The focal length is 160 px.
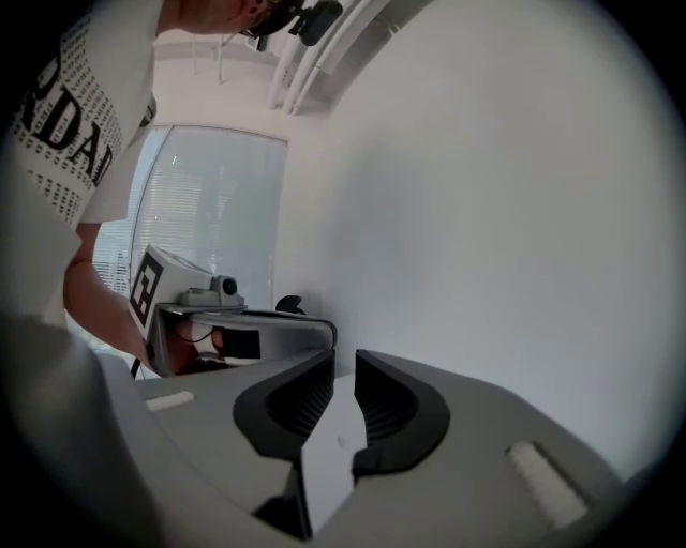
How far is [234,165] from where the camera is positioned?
3.258 ft

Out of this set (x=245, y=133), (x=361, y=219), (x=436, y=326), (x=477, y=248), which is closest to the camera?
(x=477, y=248)

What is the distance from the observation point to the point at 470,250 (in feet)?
1.06

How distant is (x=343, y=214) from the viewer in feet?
2.83

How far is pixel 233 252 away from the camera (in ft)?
3.41

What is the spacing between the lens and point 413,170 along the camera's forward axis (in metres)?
0.46

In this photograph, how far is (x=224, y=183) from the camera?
975mm

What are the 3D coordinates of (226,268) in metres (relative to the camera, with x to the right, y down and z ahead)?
(-0.843, -0.025, 1.020)

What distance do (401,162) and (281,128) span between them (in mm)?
1350

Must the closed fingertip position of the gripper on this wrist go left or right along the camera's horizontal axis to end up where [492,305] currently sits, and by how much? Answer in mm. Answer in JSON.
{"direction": "right", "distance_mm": 330}

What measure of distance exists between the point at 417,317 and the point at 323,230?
0.85 m

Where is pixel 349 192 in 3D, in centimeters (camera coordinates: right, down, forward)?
(3.4, -42.3, 80.8)

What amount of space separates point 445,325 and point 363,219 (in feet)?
1.73

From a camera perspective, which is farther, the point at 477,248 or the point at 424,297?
the point at 424,297

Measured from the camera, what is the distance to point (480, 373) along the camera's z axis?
273mm

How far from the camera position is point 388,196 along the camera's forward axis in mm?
563

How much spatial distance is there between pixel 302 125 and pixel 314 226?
106.3 centimetres

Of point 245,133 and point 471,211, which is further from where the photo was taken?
point 245,133

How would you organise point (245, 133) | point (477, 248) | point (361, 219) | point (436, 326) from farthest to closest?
point (245, 133)
point (361, 219)
point (436, 326)
point (477, 248)

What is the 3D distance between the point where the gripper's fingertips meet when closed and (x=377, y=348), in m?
0.56

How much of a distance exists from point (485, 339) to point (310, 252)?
47.89 inches

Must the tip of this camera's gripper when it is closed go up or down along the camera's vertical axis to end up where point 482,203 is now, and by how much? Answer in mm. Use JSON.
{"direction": "up", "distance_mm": 209}

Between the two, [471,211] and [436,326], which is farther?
[436,326]

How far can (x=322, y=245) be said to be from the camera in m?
1.10

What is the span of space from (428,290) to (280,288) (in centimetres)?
106.0

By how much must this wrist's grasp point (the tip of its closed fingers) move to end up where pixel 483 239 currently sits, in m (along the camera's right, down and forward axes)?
(0.323, -0.126, 0.187)

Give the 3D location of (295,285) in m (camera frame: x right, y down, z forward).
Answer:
(-0.382, 0.108, 1.247)
